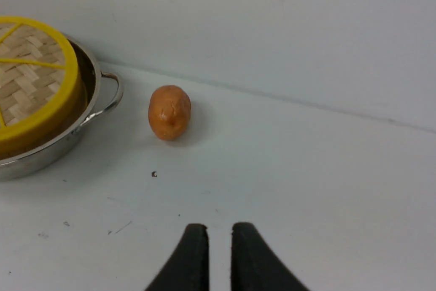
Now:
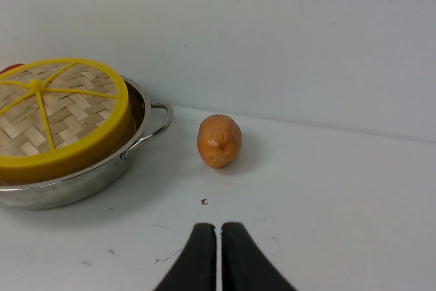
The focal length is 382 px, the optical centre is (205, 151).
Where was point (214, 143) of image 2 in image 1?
[165, 118]
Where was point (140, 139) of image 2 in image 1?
[92, 114]
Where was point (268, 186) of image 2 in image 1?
[214, 158]
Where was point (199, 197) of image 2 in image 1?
[150, 169]
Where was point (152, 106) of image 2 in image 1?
[102, 75]
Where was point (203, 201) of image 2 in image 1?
[153, 173]
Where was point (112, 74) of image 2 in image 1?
[59, 38]
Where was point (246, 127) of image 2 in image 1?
[195, 95]
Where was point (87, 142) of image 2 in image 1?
[39, 120]
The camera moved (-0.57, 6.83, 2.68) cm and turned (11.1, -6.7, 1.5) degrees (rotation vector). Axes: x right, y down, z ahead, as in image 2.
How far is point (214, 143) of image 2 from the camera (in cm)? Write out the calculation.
Match in image 1: (165, 118)
Lens distortion: small
Without the rotation = (165, 118) rotated by (-11.1, 6.7, -1.5) degrees = (210, 193)
Parallax in y = 193 - 143 = 50 px
Pixels from centre = 193 - 151 = 42 px
Depth = (focal length * move down - pixels from centre * move ahead) / parallax = (382 * 6.83 - 42 * 2.68) / 50 = (2609.06 - 112.56) / 50 = 2496.5 / 50 = 49.9 cm
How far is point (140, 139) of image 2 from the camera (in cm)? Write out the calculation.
Match in image 1: (92, 114)
Lens distortion: small
Without the rotation = (92, 114) rotated by (-11.1, 6.7, -1.5) degrees = (139, 191)
Parallax in y = 191 - 139 = 52 px
Pixels from centre = 191 - 151 = 40 px
Depth = (focal length * move down - pixels from centre * move ahead) / parallax = (382 * 6.83 - 40 * 2.68) / 52 = (2609.06 - 107.2) / 52 = 2501.86 / 52 = 48.1 cm
